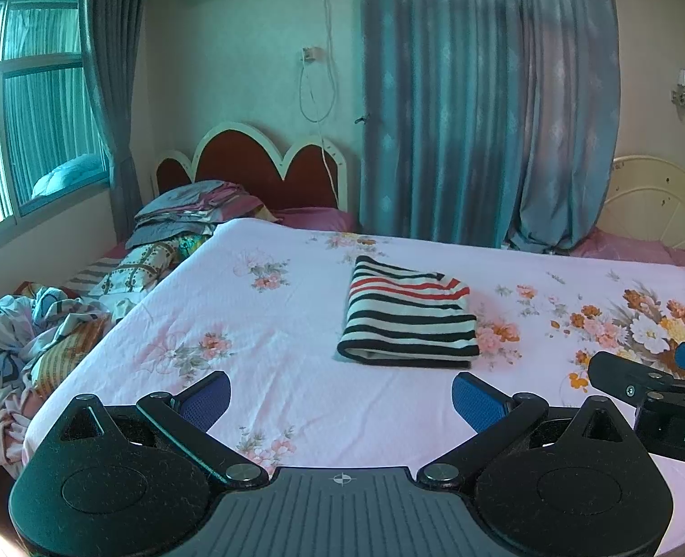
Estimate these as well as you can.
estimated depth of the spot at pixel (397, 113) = 1.66 m
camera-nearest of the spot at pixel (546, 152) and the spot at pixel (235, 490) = the spot at pixel (235, 490)
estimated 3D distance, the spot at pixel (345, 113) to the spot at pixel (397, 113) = 0.32 m
